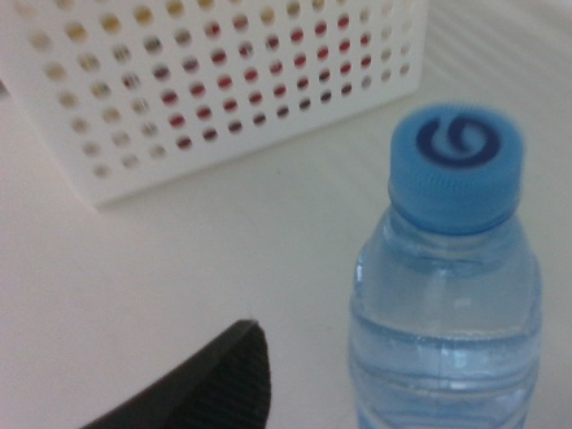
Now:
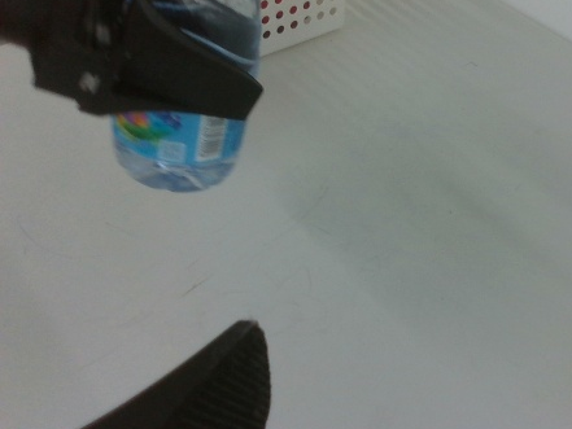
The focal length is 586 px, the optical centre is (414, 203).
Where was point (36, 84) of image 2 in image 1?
moved
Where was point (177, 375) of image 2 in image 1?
on the gripper
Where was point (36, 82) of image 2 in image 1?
moved
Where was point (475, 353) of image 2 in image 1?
out of view
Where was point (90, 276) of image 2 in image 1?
out of view
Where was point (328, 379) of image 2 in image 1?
out of view
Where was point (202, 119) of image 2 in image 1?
moved
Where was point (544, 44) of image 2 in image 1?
out of view
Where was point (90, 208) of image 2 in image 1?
out of view
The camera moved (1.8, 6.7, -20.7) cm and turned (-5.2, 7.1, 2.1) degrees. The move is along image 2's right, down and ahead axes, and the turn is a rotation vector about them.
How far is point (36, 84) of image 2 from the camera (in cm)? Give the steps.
In image 1: it moved, so can't triangulate
Estimated depth: about 24.0 cm
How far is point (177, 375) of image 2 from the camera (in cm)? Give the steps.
In image 1: it moves with the camera, so can't triangulate
Estimated depth: about 9.1 cm
